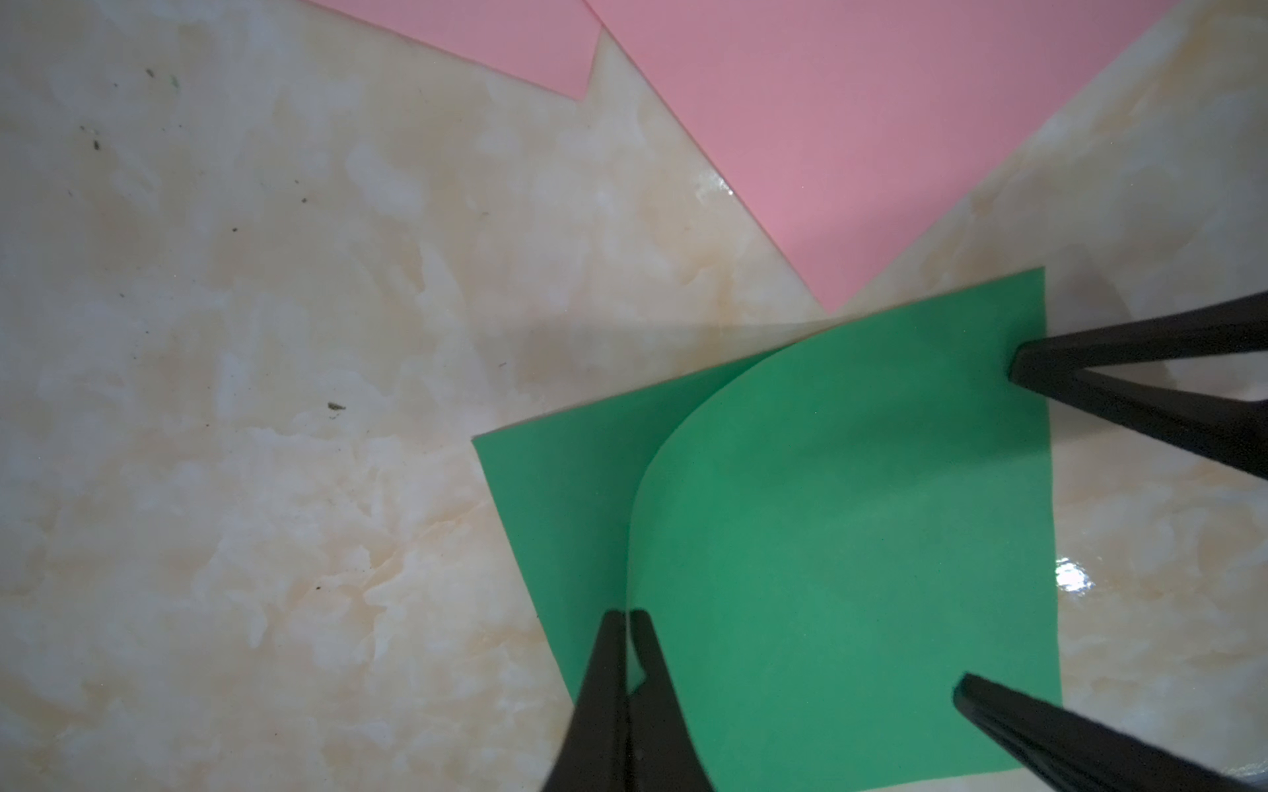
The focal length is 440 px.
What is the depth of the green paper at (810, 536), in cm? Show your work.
Physical size: about 14.9 cm
Edge pixels: (630, 544), (1052, 526)
Size in the image = sqrt((1052 - 630)^2 + (544 - 526)^2) = 422 px
Depth = focal length * physical size / size in the image = 440 * 14.9 / 422 = 15.5 cm
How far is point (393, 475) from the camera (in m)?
0.161
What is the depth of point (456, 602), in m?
0.174
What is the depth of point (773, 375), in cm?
14.3
